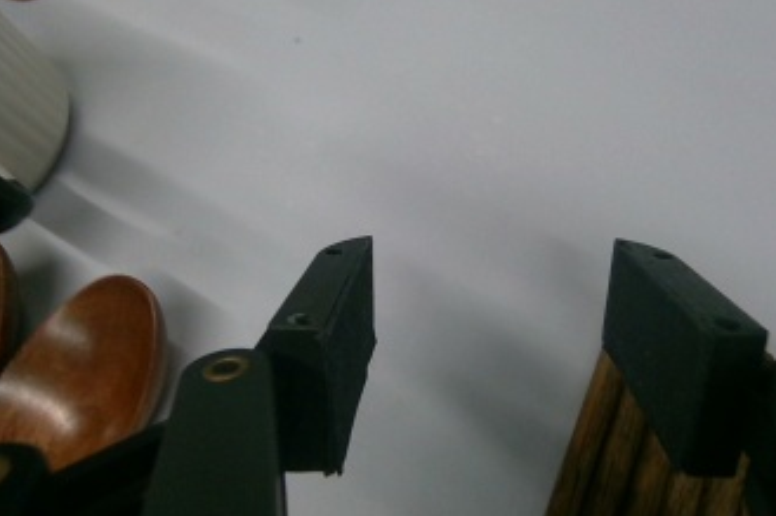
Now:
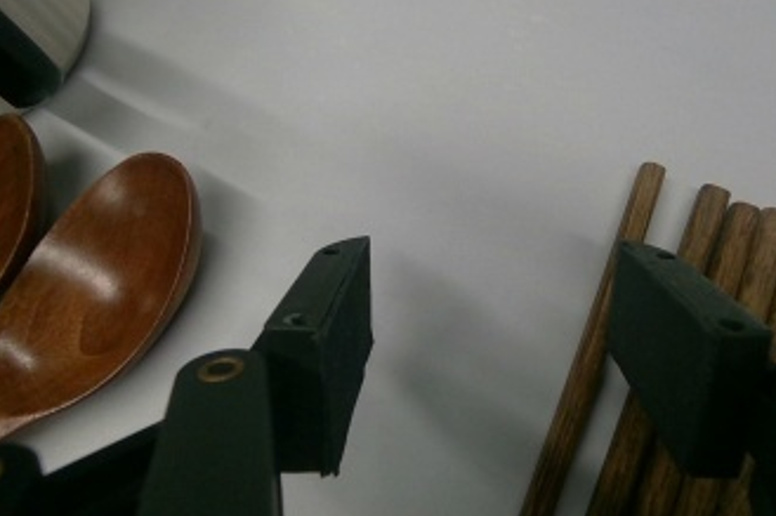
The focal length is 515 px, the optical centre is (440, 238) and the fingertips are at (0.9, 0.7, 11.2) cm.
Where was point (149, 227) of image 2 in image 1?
[116, 345]
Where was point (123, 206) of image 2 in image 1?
[91, 326]
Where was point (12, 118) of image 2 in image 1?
out of view
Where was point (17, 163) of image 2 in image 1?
out of view
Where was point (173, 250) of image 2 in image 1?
[139, 368]
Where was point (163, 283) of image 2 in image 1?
[129, 405]
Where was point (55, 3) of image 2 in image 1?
[30, 115]
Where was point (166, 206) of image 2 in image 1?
[132, 325]
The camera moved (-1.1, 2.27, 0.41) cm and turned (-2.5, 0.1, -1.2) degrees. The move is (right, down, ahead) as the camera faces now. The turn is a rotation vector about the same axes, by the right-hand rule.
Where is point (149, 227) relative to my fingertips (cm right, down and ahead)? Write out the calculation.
Same point in image 1: (116, 345)
Lens distortion: small
Without the rotation = (116, 345) rotated by (2.5, -0.1, 1.2) degrees = (115, 315)
Parallax in y = 315 - 227 = 88 px
Pixels from centre = 315 - 238 = 77 px
Depth = (focal length · move down - pixels from centre · move ahead) / parallax = (515 · 2.27 - 77 · 0.41) / 88 = (1169.05 - 31.57) / 88 = 1137.48 / 88 = 12.9 cm
Right of the camera = (x - centre x) · depth / focal length = (149 - 440) · 12.9 / 515 = -7.3 cm
Down from the camera = (y - centre y) · depth / focal length = (227 - 238) · 12.9 / 515 = -0.3 cm
From the fingertips = (right, down, depth) - fingertips = (-7.3, -0.3, 12.9) - (0.9, 0.7, 11.2) = (-8.2, -1.0, 1.7) cm
Between the fingers? no
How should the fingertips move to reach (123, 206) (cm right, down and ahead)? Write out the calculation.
Same point in image 1: (91, 326)
Lens distortion: small
Without the rotation = (91, 326) rotated by (2.5, -0.1, 1.2) degrees = (90, 296)
Parallax in y = 296 - 206 = 90 px
Pixels from centre = 296 - 238 = 58 px
Depth = (focal length · move down - pixels from centre · move ahead) / parallax = (515 · 2.27 - 58 · 0.41) / 90 = (1169.05 - 23.78) / 90 = 1145.27 / 90 = 12.7 cm
Right of the camera = (x - centre x) · depth / focal length = (123 - 440) · 12.7 / 515 = -7.8 cm
Down from the camera = (y - centre y) · depth / focal length = (206 - 238) · 12.7 / 515 = -0.8 cm
From the fingertips = (right, down, depth) - fingertips = (-7.8, -0.8, 12.7) - (0.9, 0.7, 11.2) = (-8.7, -1.5, 1.5) cm
Between the fingers? no
